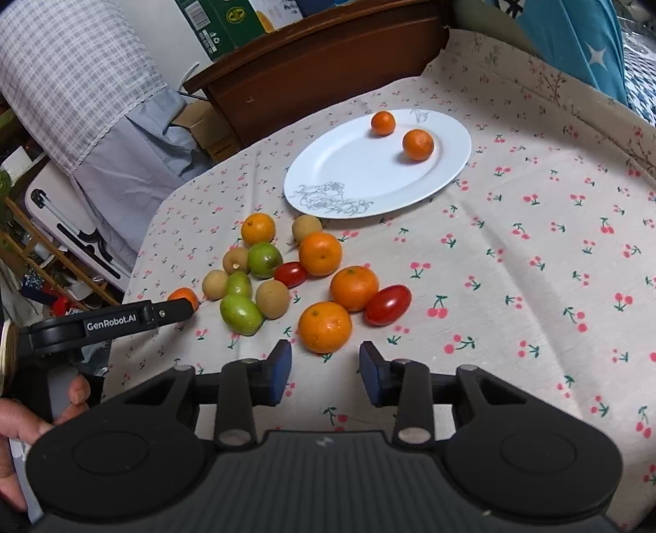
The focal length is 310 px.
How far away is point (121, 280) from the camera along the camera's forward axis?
33.04 inches

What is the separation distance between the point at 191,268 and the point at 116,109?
0.53m

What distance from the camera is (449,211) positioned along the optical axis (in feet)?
0.74

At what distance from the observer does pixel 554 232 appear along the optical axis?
17.4 centimetres

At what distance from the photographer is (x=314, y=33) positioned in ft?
1.24

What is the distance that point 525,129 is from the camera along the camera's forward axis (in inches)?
9.96

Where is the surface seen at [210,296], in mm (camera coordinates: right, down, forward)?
(-104, 19, 268)

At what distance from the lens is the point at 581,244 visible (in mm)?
157

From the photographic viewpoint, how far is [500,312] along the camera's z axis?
0.16 meters

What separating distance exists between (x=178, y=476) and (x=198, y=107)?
37.22 inches

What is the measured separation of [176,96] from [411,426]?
910 millimetres

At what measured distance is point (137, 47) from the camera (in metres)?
0.51

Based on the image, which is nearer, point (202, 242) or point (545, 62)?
point (545, 62)

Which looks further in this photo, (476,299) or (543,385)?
(476,299)

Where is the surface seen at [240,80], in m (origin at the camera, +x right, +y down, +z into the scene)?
(-0.148, -0.341, 0.442)

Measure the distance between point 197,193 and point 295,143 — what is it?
0.18 metres

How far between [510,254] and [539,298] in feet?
0.13

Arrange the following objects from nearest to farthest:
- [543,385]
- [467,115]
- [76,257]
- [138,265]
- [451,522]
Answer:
[451,522]
[543,385]
[467,115]
[138,265]
[76,257]

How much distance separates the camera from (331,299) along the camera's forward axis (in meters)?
0.22

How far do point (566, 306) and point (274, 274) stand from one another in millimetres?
212

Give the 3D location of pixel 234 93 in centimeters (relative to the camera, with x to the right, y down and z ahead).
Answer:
(-16.1, -32.6, 46.1)

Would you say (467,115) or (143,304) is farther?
(467,115)

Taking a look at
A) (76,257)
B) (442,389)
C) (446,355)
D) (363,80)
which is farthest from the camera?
(76,257)
